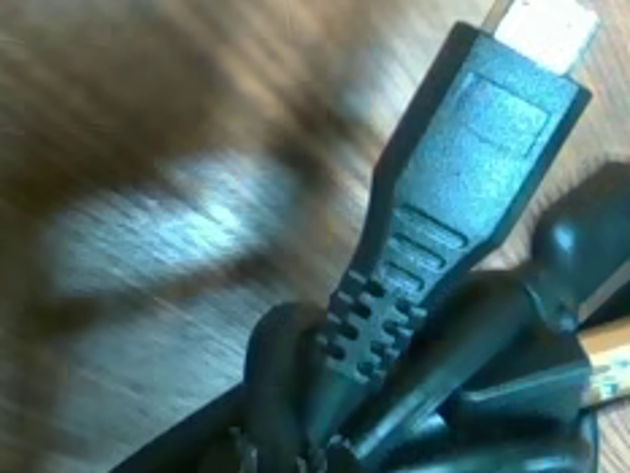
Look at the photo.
Quick one: the spot at pixel [415, 187] nearer the lens than the spot at pixel [77, 228]?
A) Yes
B) No
Answer: A
What's the z-distance of the spot at pixel [217, 347] from the camera?
A) 7.0 centimetres
B) 3.4 centimetres
C) 30.2 centimetres
D) 14.5 centimetres
Answer: D
Is the spot at pixel [306, 282] out past 30 centimetres from the camera?
A) No
B) Yes
Answer: A
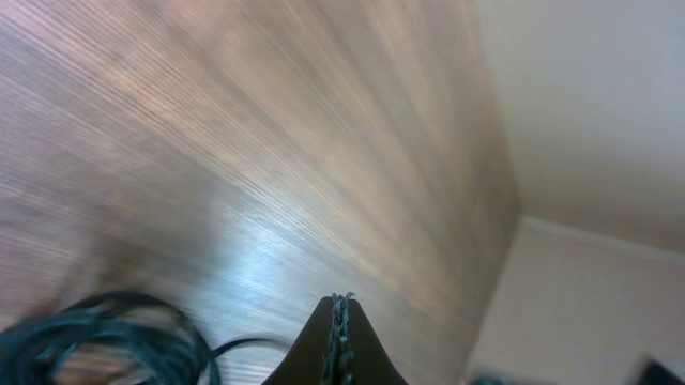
Quick one: the spot at pixel [667, 288] nearer the lens than the spot at pixel [70, 228]?
A) No
B) Yes
Answer: A
What's the z-distance of the spot at pixel [630, 164] from the camera?
A) 60.8 centimetres
B) 109.5 centimetres
C) 197.0 centimetres
Answer: A
Is the spot at pixel [161, 232] out past 40 centimetres from the camera?
A) Yes
B) No
Answer: B
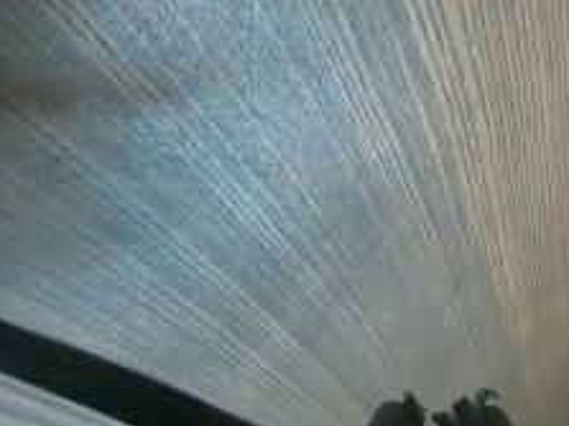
Quick one: the spot at pixel [526, 202] nearer the lens than the spot at pixel [386, 21]?
A) No
B) Yes
Answer: A
What's the z-distance of the spot at pixel [396, 353] from the camera?
A) 37.3 centimetres
B) 20.6 centimetres
Answer: A
Is the spot at pixel [478, 309] out past 26 centimetres from the camera?
A) No
B) Yes
Answer: B
